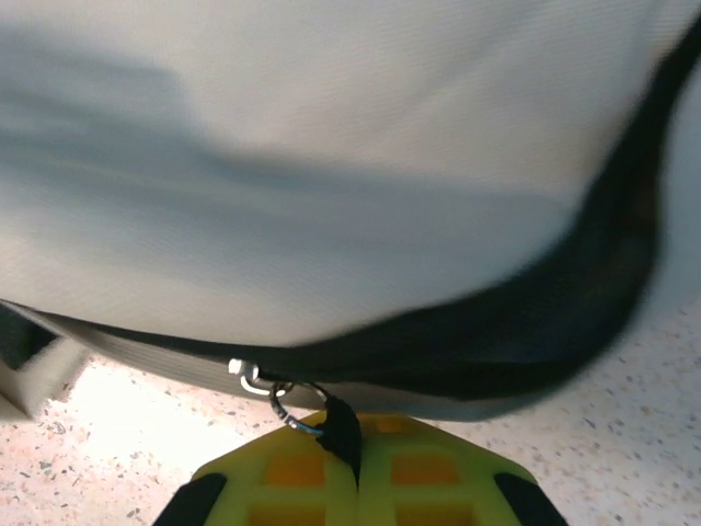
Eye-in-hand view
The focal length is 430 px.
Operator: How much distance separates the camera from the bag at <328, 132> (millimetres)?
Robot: 131
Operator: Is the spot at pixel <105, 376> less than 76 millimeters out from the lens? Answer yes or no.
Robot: no
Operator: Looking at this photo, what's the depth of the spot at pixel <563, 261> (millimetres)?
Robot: 139
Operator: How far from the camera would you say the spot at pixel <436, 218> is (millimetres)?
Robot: 132
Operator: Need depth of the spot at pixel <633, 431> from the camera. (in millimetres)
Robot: 162
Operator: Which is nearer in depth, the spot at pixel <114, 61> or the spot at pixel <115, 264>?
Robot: spot at pixel <115, 264>
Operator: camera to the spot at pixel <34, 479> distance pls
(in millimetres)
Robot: 151
